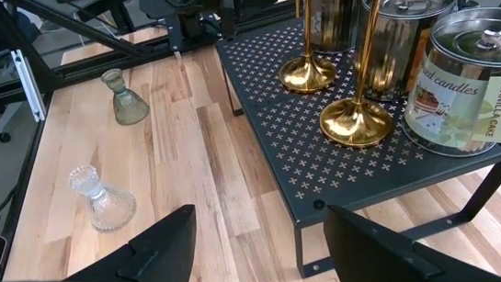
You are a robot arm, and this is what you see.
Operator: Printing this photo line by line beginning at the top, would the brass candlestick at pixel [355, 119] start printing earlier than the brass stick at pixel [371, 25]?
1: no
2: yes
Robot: 1
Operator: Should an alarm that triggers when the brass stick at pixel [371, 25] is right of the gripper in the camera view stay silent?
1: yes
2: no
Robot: 2
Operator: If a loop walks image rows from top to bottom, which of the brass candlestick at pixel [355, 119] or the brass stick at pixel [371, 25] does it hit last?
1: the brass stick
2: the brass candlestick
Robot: 2
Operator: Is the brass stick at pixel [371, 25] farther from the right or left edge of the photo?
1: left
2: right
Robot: 1
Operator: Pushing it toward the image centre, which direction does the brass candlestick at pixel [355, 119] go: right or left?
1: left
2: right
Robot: 1
